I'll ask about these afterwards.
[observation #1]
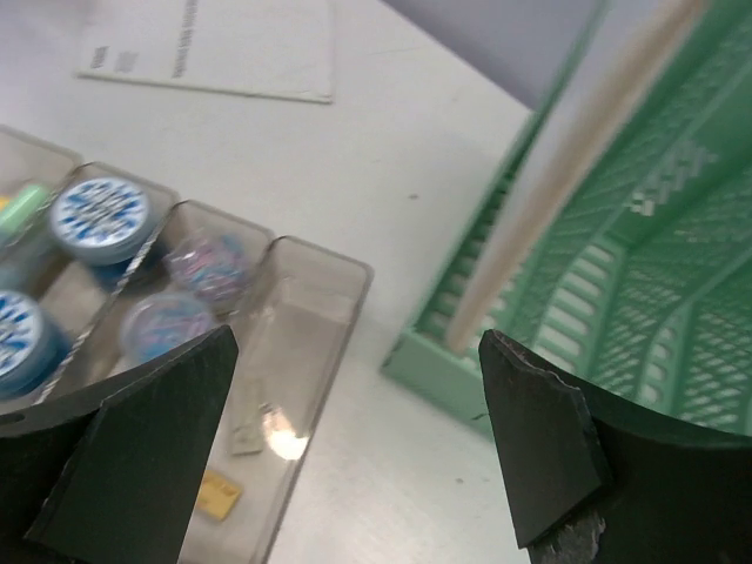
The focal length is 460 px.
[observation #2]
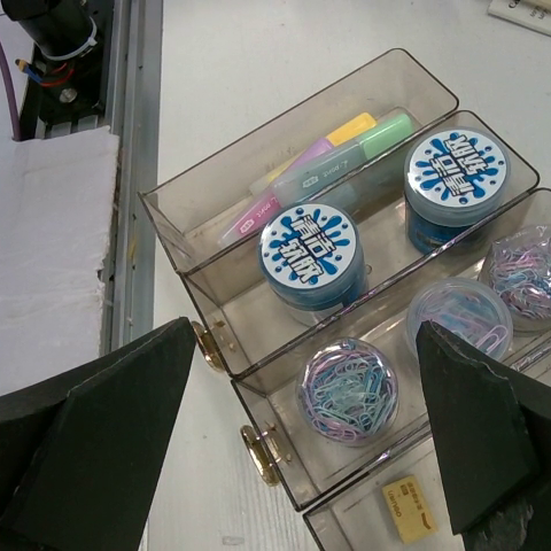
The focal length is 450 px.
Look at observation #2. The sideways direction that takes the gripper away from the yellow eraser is left.
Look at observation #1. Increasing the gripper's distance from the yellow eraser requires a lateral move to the right.
